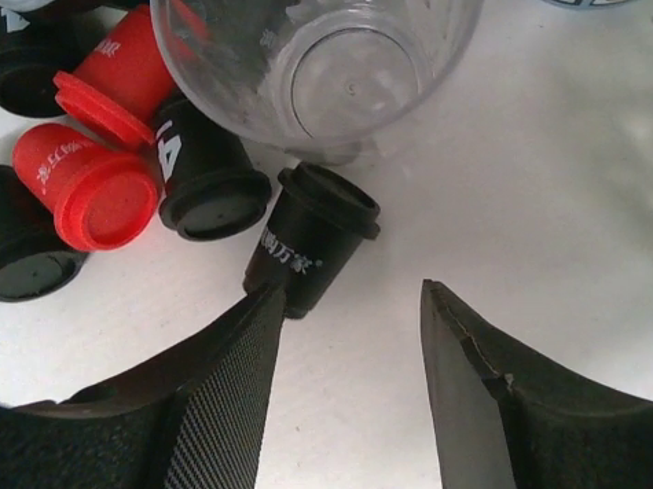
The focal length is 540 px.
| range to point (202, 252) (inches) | 8 |
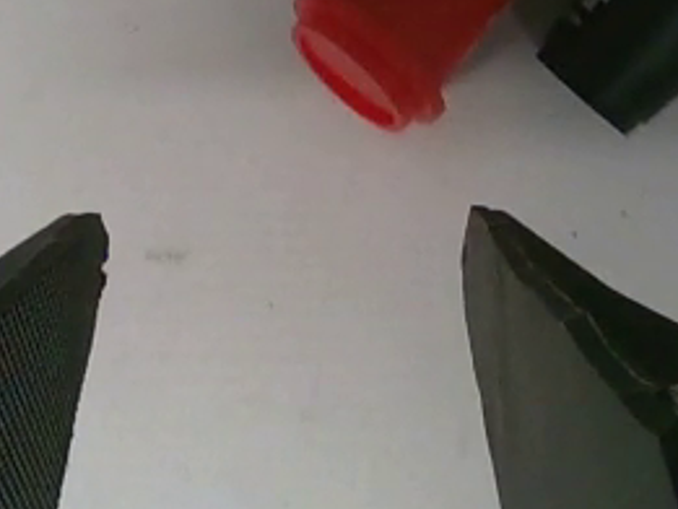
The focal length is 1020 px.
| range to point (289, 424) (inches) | 9 |
